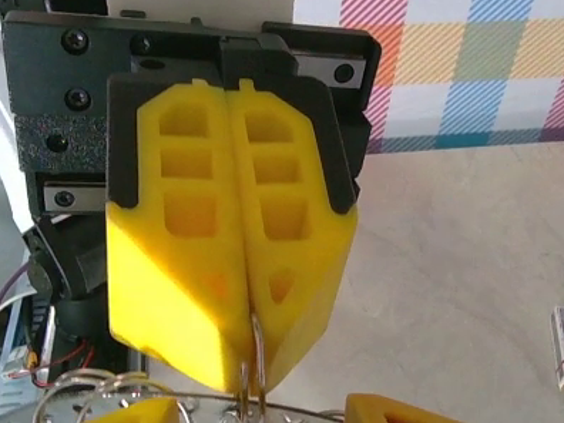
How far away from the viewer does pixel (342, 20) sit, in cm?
71.9
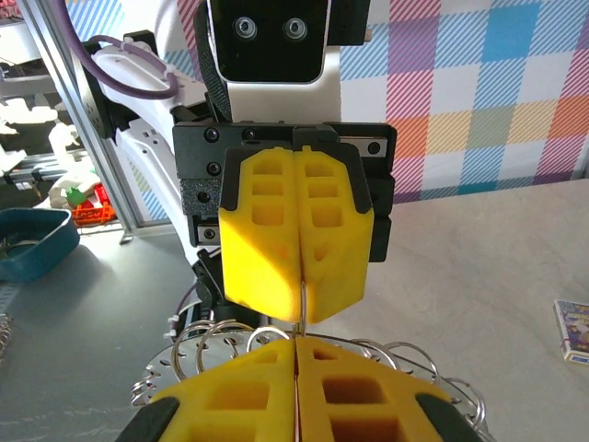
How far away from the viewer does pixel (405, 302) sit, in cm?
54.6
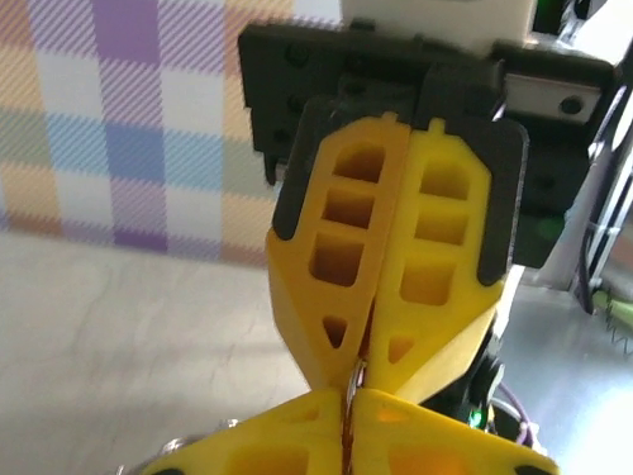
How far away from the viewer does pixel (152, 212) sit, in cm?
79.9
